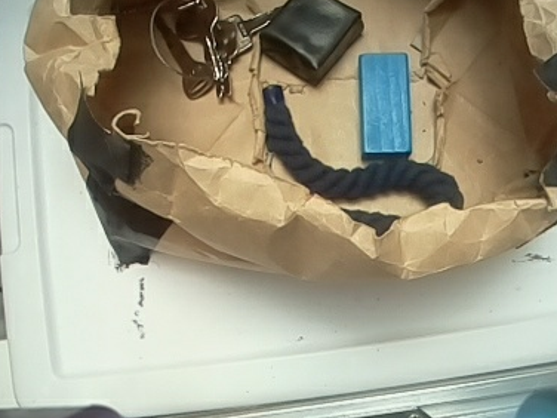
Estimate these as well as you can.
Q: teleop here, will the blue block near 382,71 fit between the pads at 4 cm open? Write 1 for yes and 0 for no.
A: 1
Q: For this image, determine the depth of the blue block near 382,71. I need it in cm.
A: 29.1 cm.
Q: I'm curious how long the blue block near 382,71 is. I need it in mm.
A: Roughly 65 mm at its longest.
